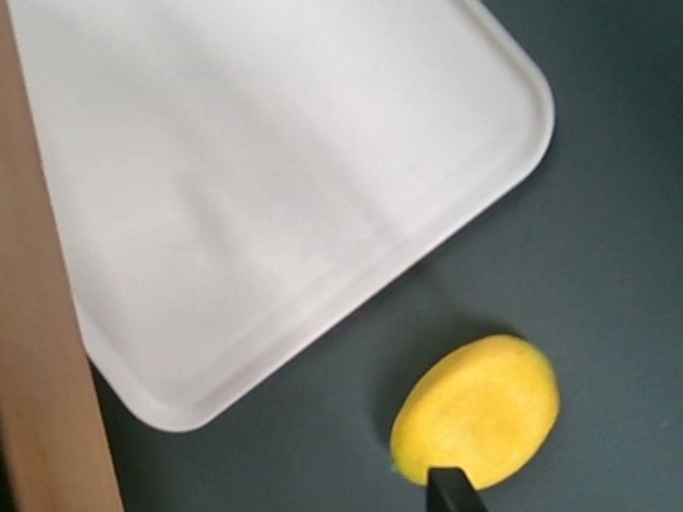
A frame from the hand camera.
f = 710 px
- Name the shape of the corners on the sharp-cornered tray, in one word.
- Rounded
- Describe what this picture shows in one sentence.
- A white tray with rounded corners and a yellow, rounded object like a mango or lemon sit on a dark surface, with a brown strip along the left edge and a small black tip at the bottom.
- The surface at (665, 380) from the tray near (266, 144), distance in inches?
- 8.8 inches
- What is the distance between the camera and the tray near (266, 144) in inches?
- 14.3 inches
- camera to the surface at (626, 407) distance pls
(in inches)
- 14.2 inches
